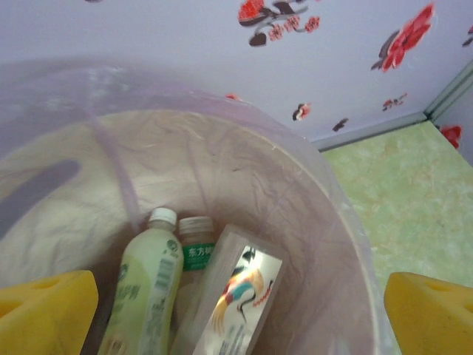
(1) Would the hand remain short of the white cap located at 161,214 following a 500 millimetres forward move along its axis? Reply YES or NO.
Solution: NO
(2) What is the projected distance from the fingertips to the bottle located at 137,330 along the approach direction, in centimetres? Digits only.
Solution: 8.4
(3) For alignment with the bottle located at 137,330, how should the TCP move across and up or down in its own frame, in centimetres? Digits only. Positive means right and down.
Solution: (-9.0, 16.7)
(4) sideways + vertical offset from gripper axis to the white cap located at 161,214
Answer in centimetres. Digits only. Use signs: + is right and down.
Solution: (-9.2, 12.9)
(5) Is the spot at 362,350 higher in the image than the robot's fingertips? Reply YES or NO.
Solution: NO
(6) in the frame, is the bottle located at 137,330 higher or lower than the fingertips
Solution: lower
